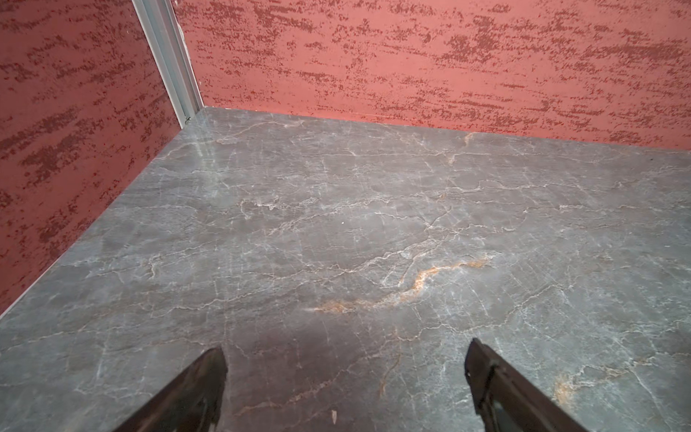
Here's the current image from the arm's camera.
* **the spot at (587, 359) depth estimate:** 7.2 inches
* **3D distance between the spot at (283, 115) and the spot at (138, 351):** 13.2 inches
* **the spot at (283, 115) z distance from camera:** 15.9 inches
